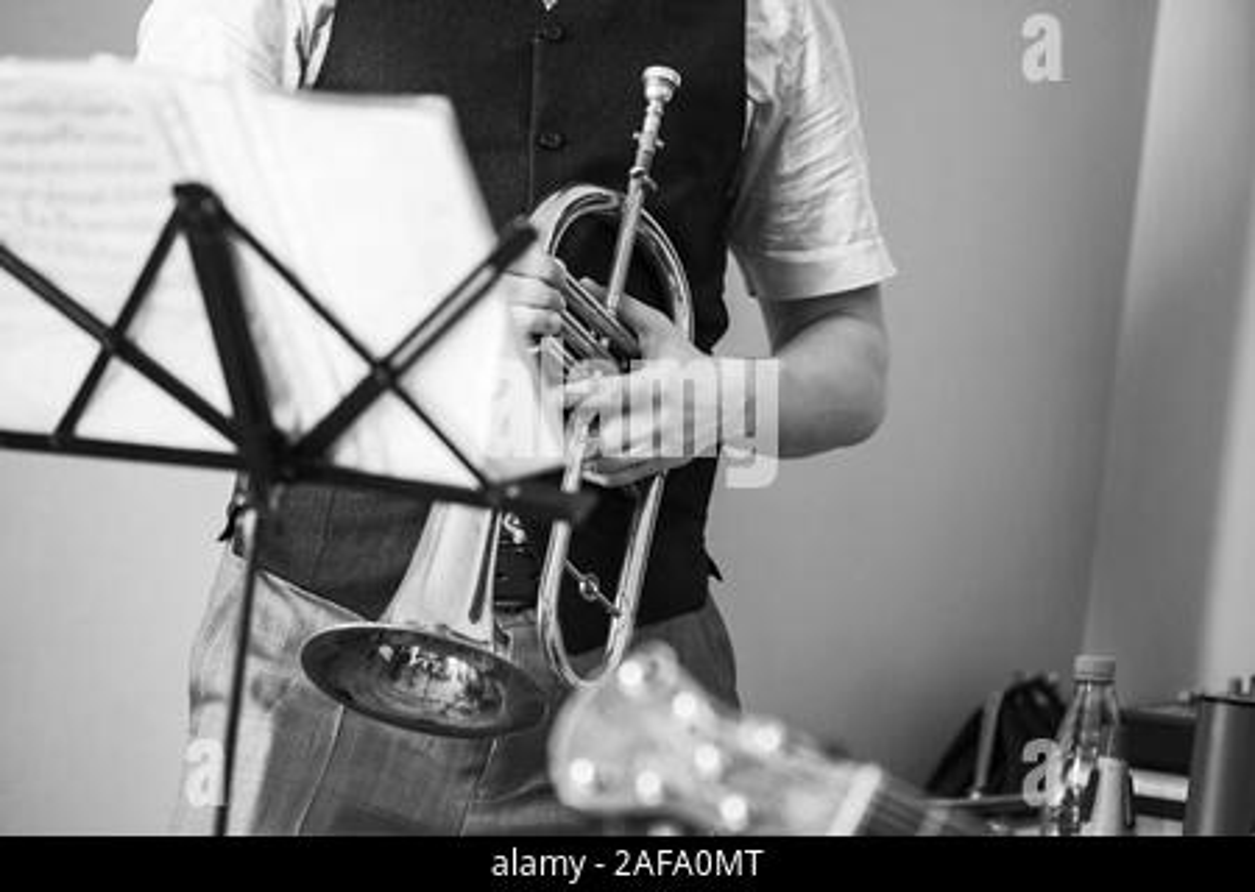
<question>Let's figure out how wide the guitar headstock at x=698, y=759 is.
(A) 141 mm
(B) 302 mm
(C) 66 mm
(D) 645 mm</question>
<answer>C</answer>
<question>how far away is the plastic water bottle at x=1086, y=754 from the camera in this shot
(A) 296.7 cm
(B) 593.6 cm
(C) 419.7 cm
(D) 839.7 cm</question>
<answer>A</answer>
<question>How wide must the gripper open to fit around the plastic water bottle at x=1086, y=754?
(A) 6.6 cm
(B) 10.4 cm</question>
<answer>A</answer>
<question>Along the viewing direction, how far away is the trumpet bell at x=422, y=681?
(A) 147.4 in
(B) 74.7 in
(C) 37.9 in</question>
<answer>B</answer>
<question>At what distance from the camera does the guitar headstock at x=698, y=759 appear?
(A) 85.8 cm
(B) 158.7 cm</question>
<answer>B</answer>
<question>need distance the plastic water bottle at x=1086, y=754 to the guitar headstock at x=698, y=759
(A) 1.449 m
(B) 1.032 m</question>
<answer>A</answer>
